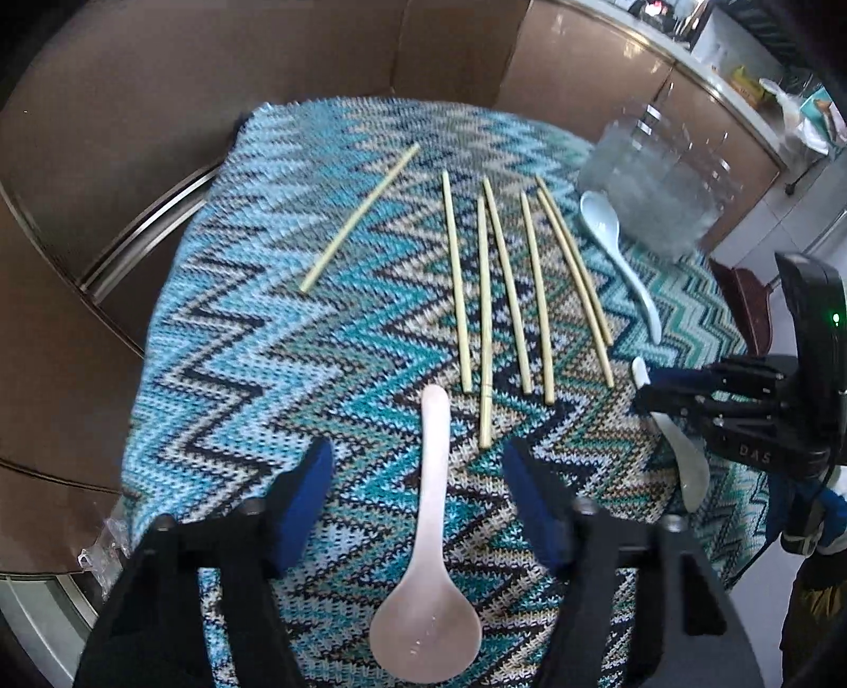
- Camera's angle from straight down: 28°
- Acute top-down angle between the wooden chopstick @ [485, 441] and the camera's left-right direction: 85°
